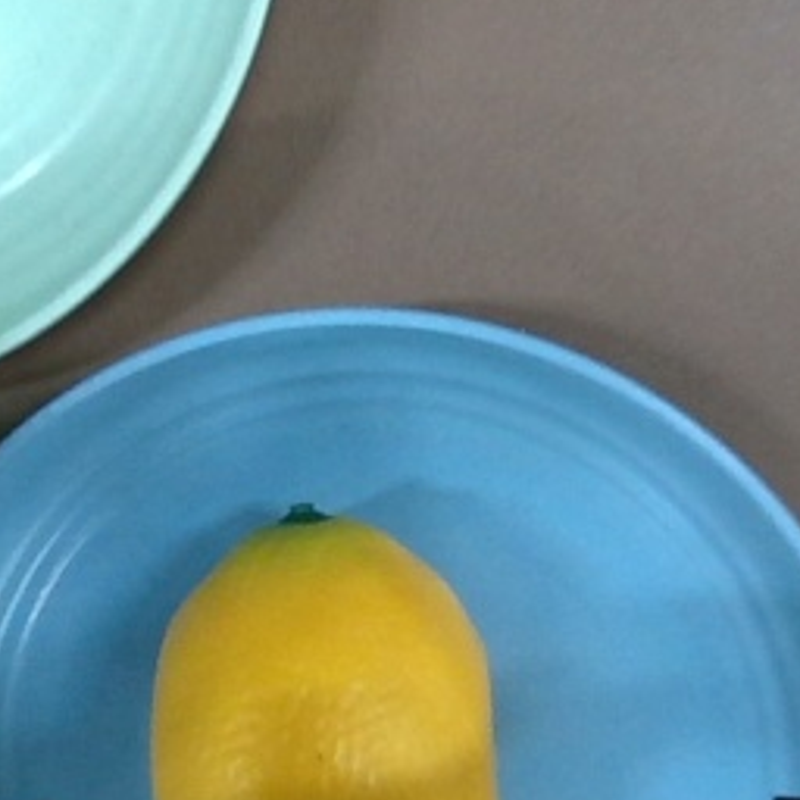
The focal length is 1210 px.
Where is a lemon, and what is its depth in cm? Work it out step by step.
Position in the image: (323, 720)
Endpoints: (156, 779), (492, 754)
Apparent size = sqrt((492 - 156)**2 + (779 - 754)**2) = 337 px
Physical size ~ 5.4 cm
Depth = focal length * physical size / apparent size = 1210 * 5.4 / 337 = 19.4 cm
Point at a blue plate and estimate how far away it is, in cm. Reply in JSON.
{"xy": [685, 676], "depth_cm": 23.1}
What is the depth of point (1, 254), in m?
0.219
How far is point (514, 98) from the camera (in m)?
0.229
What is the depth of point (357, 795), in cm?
18.4
